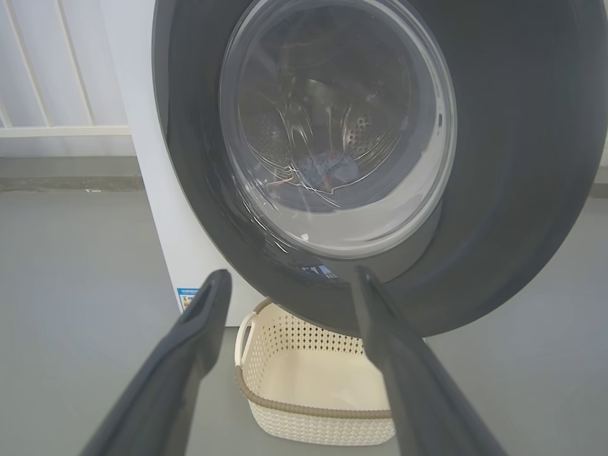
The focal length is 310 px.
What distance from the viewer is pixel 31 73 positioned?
3.441 ft

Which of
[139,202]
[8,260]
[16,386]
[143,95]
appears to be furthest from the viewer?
[139,202]

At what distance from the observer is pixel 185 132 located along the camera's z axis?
0.415 metres

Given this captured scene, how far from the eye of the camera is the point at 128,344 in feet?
2.051

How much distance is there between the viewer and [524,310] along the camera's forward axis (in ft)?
2.415

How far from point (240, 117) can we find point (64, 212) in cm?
96.6

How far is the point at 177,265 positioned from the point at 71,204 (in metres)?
0.831

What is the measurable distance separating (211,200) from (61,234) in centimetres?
78.9

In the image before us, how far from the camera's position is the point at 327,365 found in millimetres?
599

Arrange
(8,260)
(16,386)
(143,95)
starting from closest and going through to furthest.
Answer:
(143,95), (16,386), (8,260)

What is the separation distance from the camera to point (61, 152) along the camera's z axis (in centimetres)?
123.5

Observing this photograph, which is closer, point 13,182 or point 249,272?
point 249,272

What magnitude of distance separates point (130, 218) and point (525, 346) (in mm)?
1138

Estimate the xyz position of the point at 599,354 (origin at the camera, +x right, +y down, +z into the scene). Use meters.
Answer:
(0.609, 0.261, 0.630)

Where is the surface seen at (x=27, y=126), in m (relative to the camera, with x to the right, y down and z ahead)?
(-1.081, -0.395, 1.157)

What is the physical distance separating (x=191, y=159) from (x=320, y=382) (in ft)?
1.457

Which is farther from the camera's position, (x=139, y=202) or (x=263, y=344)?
(x=139, y=202)

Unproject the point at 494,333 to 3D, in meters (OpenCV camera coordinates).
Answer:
(0.410, 0.228, 0.673)

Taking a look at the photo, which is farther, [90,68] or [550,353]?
[90,68]

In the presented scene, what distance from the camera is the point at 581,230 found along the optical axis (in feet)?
3.493

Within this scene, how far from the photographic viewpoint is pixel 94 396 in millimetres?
531

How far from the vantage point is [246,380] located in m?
0.457

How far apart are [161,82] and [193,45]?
6.1 cm
